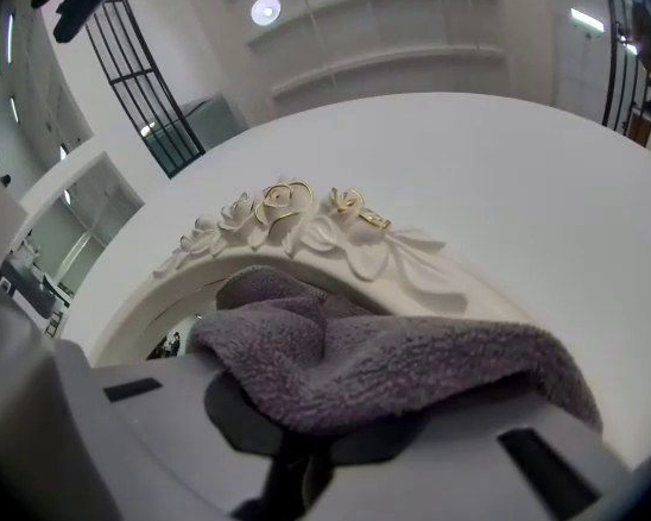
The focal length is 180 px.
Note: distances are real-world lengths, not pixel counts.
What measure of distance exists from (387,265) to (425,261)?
2.0 cm

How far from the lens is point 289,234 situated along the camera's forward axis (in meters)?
0.133

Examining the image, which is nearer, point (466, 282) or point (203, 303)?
point (466, 282)

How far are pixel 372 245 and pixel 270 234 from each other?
82 millimetres

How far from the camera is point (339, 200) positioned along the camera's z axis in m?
0.116

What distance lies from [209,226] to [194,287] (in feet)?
0.245

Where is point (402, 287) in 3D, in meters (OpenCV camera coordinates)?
(0.039, 0.014, 0.088)

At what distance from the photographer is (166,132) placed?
1725 millimetres

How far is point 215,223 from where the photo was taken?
174mm

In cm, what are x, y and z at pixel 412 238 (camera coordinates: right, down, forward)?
(4.9, -1.2, 9.6)

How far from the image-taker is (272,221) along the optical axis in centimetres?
13.7

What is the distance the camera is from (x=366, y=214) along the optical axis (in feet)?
0.352

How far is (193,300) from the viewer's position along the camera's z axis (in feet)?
0.641

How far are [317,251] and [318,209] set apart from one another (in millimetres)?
32

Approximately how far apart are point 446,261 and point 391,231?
0.035 metres

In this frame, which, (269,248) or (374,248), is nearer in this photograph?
(374,248)

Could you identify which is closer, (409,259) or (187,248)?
(409,259)

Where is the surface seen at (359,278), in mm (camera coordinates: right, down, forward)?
(19, 10, 100)

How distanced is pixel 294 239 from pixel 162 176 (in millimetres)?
2649

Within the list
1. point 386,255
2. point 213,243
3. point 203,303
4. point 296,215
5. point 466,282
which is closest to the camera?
point 466,282

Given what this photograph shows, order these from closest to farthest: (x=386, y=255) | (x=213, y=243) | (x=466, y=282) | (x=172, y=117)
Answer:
(x=466, y=282)
(x=386, y=255)
(x=213, y=243)
(x=172, y=117)

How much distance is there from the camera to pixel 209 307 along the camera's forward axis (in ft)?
0.659

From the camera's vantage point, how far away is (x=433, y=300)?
0.077m
